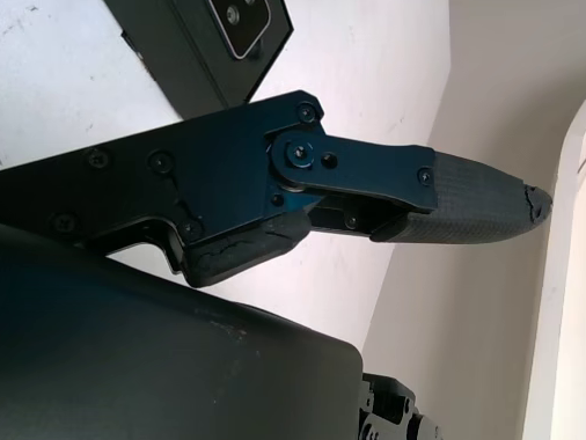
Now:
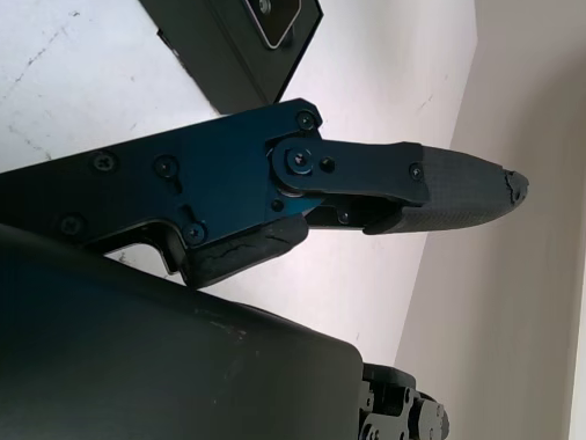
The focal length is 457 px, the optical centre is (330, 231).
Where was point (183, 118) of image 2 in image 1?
[143, 122]
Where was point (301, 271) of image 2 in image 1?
[260, 282]
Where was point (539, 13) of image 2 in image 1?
[511, 45]
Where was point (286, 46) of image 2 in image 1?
[253, 58]
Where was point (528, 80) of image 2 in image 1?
[498, 108]
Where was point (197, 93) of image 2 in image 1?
[160, 97]
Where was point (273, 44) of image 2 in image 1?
[240, 55]
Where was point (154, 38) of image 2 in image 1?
[117, 39]
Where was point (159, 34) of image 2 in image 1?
[123, 35]
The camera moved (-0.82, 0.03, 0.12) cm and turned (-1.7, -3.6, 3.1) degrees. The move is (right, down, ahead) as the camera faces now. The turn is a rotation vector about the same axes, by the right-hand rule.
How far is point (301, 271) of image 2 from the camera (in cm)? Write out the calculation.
Same point in image 1: (260, 282)
Lens distortion: small
Without the rotation = (260, 282) rotated by (1.7, 3.6, -3.1) degrees = (292, 271)
Shift in x = 292 − 301 = -9 px, too small to triangulate
Depth ≈ 40.3 cm
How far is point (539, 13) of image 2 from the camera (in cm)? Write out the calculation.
Same point in image 1: (511, 45)
Lens distortion: small
Without the rotation = (511, 45) rotated by (1.7, 3.6, -3.1) degrees = (537, 13)
Shift in x = 537 − 539 = -2 px, too small to triangulate
Depth ≈ 110.6 cm
